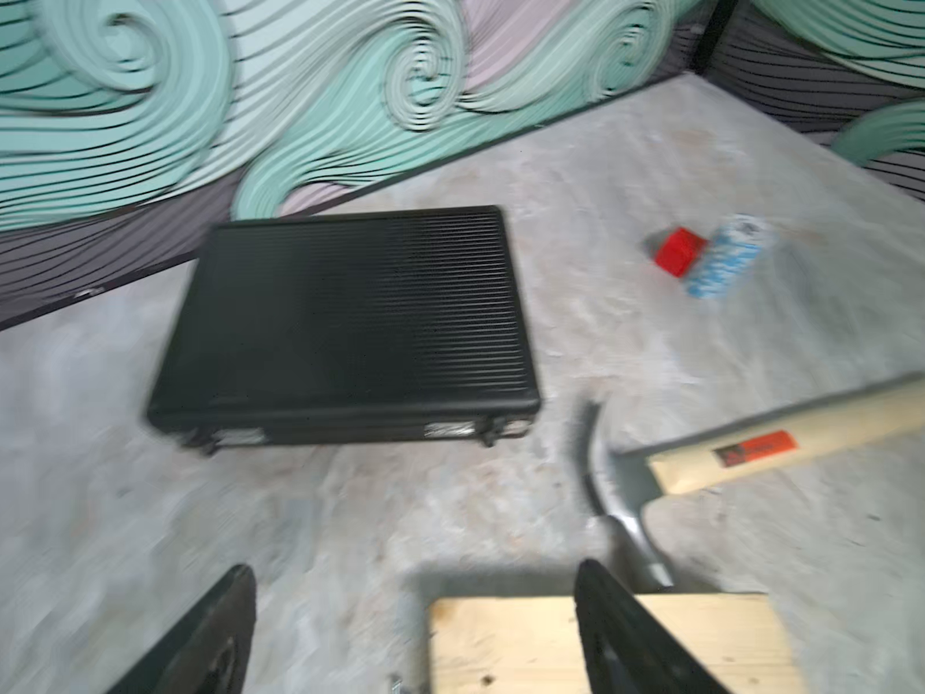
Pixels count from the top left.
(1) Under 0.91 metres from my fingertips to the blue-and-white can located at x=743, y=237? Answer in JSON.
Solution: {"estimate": true}
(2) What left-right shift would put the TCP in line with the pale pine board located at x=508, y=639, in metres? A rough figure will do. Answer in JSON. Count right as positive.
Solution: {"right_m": 0.05}
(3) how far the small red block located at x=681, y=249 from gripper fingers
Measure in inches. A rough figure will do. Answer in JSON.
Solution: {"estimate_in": 17}
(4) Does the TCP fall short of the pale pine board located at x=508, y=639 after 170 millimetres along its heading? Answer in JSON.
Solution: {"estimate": false}
